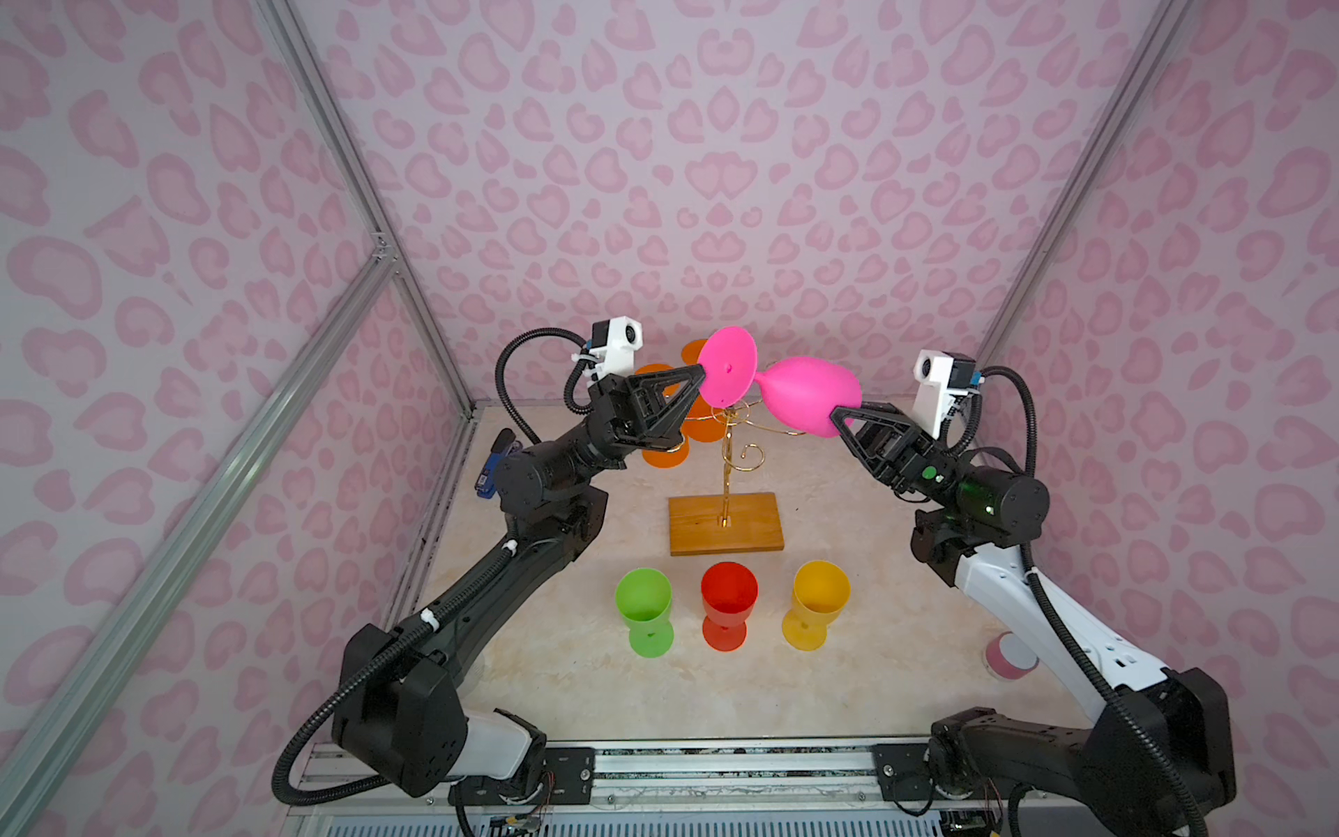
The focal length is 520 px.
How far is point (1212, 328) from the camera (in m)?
0.690
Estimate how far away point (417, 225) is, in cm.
93.4
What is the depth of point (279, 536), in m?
0.732
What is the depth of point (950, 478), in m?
0.563
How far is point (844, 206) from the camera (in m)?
0.926
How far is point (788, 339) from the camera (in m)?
1.137
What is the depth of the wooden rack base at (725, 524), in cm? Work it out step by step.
Real size ≈ 21.5 cm
Endpoints: (670, 527), (780, 521)
Apparent size = √((780 − 670)² + (527 − 521)²) = 110 px
Depth = focal length × real size / apparent size = 520 × 21.5 / 110 = 101.6 cm
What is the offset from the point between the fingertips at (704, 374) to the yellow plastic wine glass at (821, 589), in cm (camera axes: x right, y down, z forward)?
19.0, 29.1, 31.2
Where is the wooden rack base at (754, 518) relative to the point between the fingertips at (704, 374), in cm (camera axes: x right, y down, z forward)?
11.2, 20.8, 50.7
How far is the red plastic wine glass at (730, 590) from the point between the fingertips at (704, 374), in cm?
40.6
